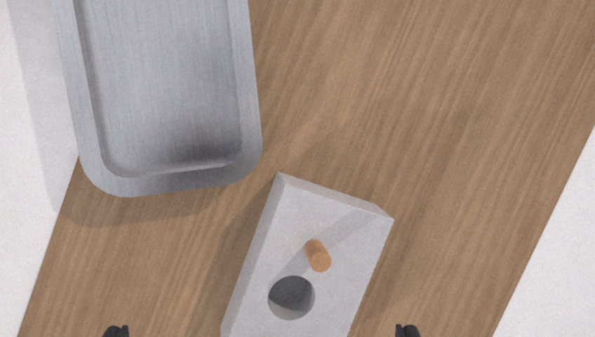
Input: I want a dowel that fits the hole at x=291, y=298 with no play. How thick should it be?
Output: 22 mm
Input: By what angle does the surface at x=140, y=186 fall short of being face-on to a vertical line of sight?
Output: 0 deg
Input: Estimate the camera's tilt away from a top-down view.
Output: 15 deg
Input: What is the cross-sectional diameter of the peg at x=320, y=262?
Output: 9 mm
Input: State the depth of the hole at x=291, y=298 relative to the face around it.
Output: 21 mm
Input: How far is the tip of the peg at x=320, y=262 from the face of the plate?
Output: 15 mm
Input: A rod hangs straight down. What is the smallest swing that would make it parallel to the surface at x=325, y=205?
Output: 90 deg
